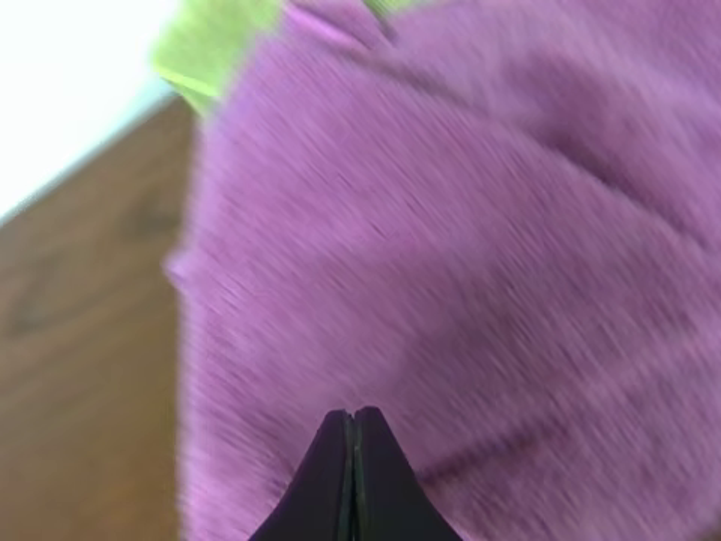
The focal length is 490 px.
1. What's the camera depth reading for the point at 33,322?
26.4 cm
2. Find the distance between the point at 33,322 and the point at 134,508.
13.2 cm
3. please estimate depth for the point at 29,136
29.0 cm
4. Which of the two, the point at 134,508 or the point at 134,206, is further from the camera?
The point at 134,206
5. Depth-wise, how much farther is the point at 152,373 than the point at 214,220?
8.0 cm
